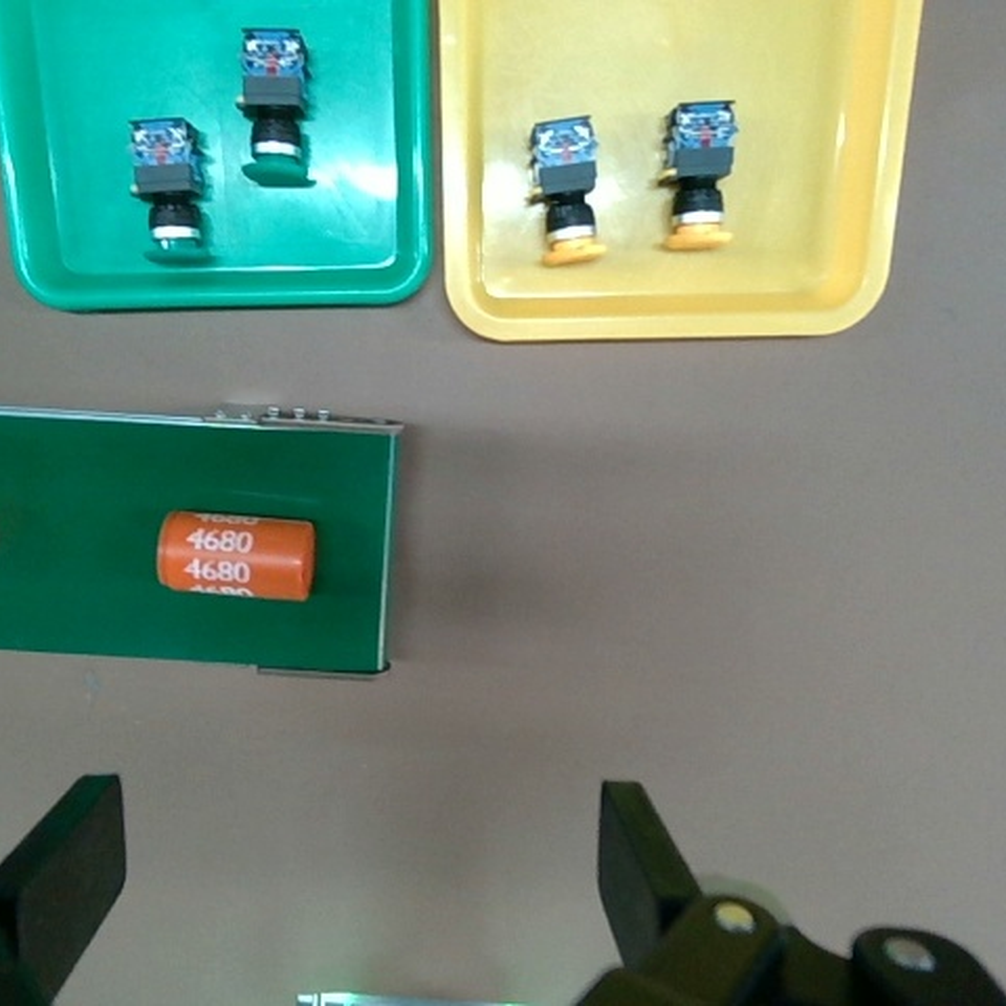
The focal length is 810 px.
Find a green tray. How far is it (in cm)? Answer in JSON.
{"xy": [78, 68], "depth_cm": 47.9}
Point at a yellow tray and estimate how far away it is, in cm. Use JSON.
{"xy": [816, 74], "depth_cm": 47.4}
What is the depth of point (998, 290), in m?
0.506
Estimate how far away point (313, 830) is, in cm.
61.3
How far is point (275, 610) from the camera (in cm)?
49.4
